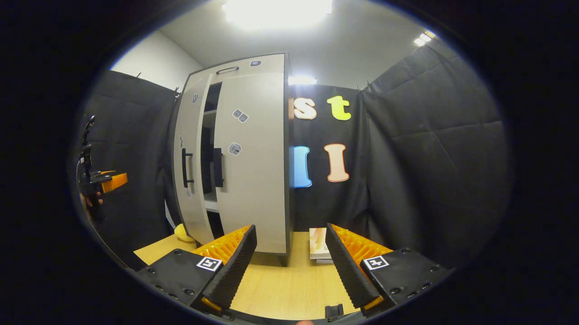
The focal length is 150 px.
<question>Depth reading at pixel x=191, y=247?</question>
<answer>575 millimetres</answer>
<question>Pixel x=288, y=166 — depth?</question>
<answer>469 millimetres</answer>
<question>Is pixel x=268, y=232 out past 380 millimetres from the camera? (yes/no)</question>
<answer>yes</answer>
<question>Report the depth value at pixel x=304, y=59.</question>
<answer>1124 millimetres</answer>
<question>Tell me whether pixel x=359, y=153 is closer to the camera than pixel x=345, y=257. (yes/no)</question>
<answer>no</answer>
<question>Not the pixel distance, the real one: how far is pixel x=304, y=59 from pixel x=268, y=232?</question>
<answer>1710 millimetres</answer>
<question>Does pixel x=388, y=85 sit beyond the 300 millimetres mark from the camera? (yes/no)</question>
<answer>yes</answer>
